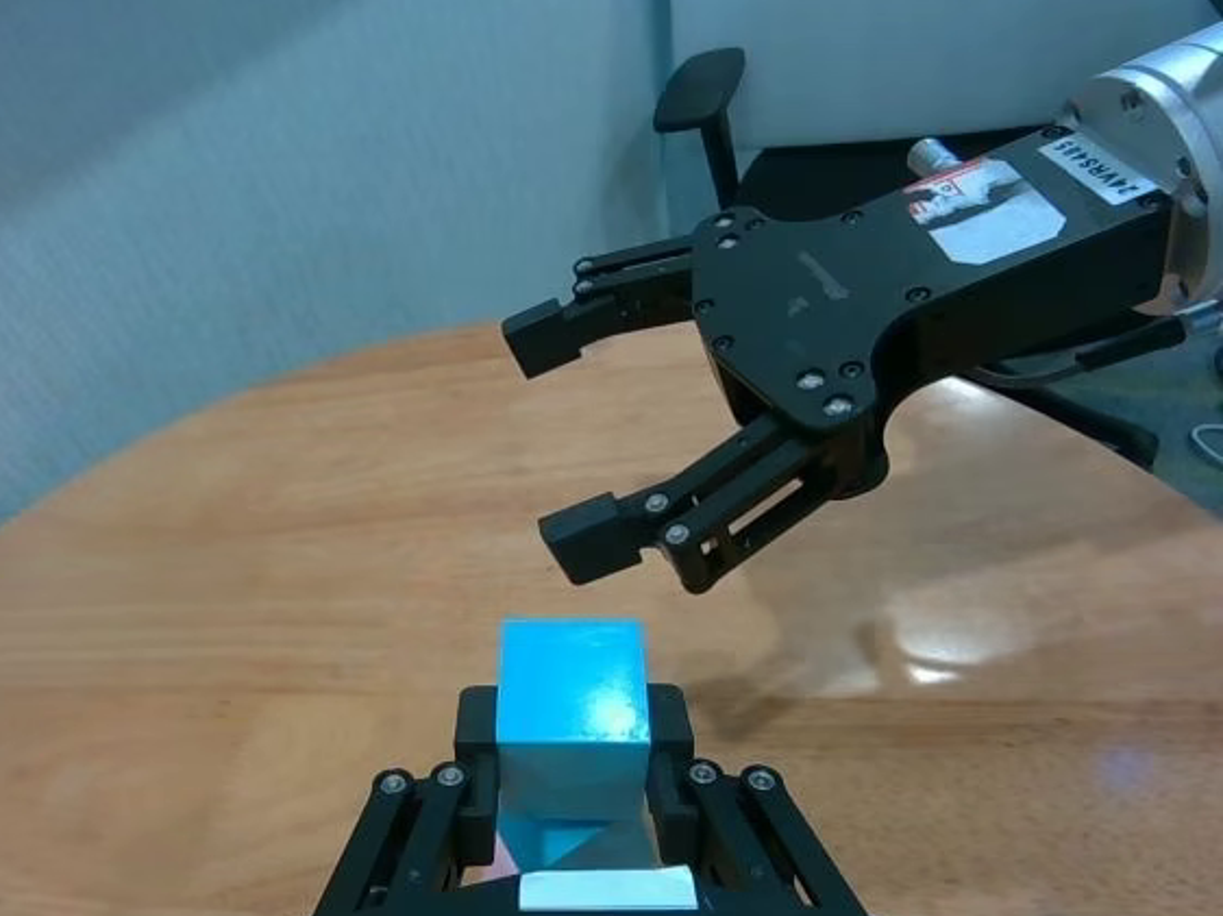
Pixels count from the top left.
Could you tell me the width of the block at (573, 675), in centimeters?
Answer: 2.8 centimeters
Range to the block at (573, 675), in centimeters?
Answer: 16.9 centimeters
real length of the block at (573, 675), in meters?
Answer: 0.041 meters
